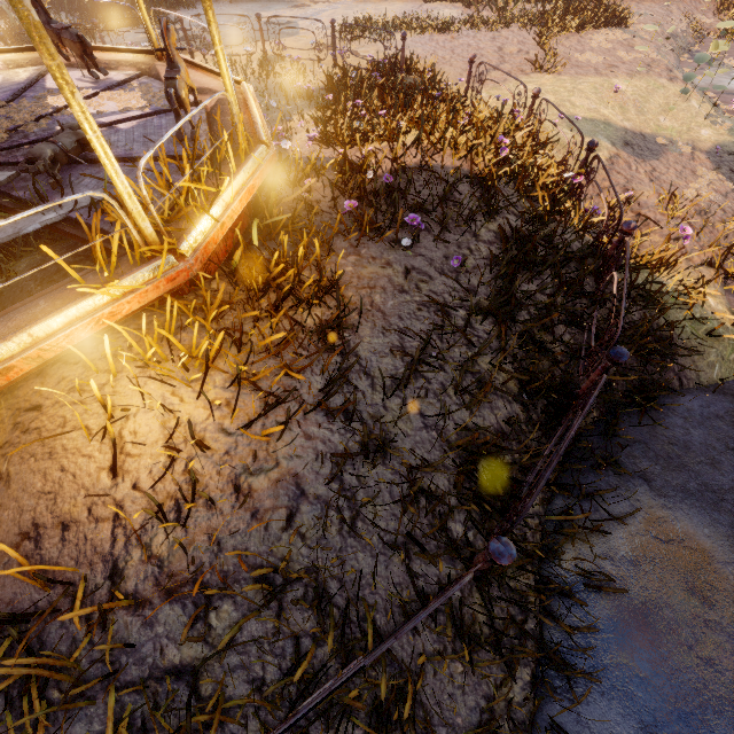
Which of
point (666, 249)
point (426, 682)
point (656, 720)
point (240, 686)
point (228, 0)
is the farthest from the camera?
point (228, 0)

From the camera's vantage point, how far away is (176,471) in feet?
8.53

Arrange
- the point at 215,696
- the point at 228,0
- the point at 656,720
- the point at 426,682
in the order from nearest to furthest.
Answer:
the point at 215,696 < the point at 426,682 < the point at 656,720 < the point at 228,0

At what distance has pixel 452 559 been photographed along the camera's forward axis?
2850 mm

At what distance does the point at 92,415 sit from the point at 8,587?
116 centimetres

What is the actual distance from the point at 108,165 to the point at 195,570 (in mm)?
2801

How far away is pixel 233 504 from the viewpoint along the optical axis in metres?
2.57

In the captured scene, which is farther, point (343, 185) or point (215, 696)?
point (343, 185)

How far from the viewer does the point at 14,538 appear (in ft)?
8.09

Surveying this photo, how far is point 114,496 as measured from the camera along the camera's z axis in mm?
2496

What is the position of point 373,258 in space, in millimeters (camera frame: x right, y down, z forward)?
(82, -1411, 4777)

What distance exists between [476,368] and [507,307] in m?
0.81

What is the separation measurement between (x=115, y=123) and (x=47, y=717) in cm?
626

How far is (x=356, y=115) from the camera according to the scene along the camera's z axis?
7.82 m

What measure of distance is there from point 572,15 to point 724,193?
8.98m

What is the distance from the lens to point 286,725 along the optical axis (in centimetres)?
179

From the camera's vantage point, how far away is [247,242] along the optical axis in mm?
4957

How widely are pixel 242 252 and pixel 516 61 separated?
10341 millimetres

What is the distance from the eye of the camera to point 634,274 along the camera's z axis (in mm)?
4820

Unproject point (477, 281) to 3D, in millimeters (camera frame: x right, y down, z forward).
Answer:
(1343, -1037, 4453)

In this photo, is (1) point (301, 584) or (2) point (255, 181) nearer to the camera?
(1) point (301, 584)

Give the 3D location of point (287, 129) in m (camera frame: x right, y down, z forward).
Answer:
(-1.68, -5.03, 7.75)

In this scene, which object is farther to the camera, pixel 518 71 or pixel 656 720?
pixel 518 71
